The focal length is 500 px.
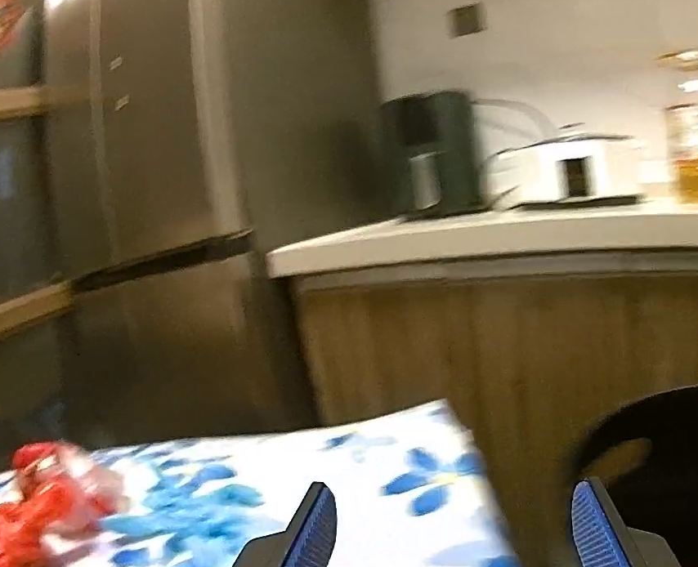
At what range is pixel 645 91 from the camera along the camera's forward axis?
3.298 feet

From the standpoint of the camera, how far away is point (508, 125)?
119.7cm

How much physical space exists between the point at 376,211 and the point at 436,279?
1.751 ft

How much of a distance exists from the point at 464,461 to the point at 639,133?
1023mm

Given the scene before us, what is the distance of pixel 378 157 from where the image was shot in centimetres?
133.6

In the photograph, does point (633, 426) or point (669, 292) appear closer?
point (633, 426)

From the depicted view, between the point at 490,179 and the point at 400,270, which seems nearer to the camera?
the point at 400,270

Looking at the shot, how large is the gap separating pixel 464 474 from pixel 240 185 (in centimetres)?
70.1

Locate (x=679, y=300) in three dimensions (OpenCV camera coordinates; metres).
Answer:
(0.470, 0.009, 0.603)

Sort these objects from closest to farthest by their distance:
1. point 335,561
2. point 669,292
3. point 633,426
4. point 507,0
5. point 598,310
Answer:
point 633,426
point 335,561
point 669,292
point 598,310
point 507,0

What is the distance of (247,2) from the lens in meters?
0.903

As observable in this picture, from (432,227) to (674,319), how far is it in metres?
0.401

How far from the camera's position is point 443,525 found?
306mm

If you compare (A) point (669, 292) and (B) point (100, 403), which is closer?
(A) point (669, 292)

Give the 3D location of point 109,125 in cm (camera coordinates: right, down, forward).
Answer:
(-54.4, -36.5, 98.4)

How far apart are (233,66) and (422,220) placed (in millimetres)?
524

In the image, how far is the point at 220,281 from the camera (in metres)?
0.889

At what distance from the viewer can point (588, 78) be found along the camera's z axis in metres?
1.075

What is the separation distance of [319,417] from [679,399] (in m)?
0.846

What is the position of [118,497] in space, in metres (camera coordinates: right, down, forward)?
(-0.209, 0.172, 0.372)

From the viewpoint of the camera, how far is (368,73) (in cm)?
131.1

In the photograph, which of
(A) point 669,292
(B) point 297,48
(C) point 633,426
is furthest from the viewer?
(B) point 297,48

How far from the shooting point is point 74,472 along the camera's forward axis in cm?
34.1
